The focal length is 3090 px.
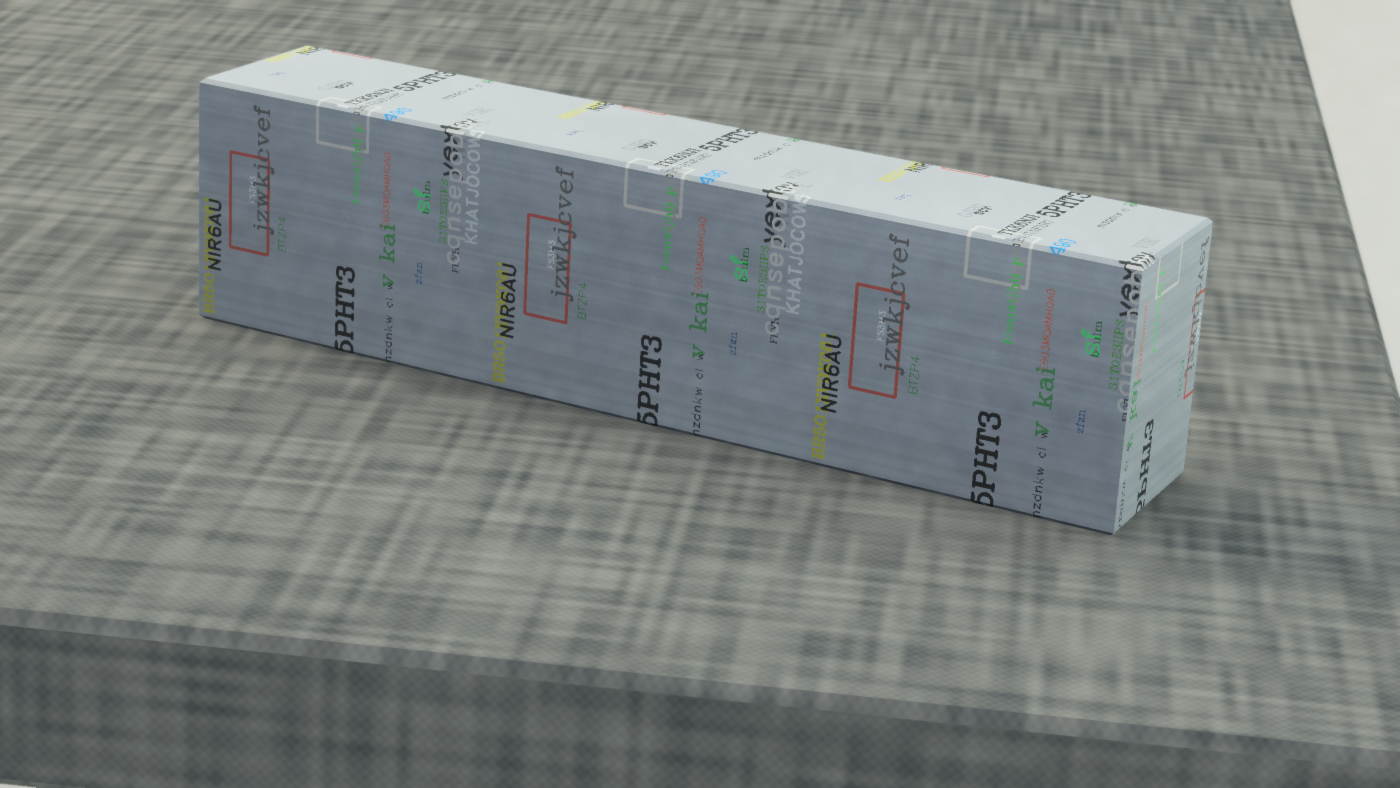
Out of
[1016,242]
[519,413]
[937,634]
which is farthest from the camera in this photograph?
[519,413]

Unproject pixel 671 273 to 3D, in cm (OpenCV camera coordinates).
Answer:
(-0.5, -2.1, 54.7)

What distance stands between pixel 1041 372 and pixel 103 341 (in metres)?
0.183

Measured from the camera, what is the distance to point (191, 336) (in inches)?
23.22

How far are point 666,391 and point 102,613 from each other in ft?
0.409

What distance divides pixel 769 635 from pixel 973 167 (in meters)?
0.281

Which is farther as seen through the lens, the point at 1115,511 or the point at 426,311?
the point at 426,311

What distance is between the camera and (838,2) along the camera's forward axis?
0.896m

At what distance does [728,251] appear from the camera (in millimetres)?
540

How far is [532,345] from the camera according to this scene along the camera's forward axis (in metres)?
0.565

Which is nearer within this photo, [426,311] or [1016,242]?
[1016,242]

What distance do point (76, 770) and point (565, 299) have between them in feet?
0.438

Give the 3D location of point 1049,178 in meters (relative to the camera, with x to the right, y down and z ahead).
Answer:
(0.083, -0.051, 0.730)

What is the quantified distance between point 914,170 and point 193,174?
0.208 metres

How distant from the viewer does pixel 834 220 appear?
52.8cm

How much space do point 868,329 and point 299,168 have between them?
0.118m

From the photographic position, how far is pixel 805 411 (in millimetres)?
542

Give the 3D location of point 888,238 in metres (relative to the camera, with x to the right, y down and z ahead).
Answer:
(0.032, -0.026, 0.524)

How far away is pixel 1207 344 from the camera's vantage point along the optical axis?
620 mm

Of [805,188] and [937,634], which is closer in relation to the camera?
[937,634]

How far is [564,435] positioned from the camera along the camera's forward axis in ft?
1.809

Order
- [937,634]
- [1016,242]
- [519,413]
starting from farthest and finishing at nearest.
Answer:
[519,413] → [1016,242] → [937,634]

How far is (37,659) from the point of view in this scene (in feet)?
1.538
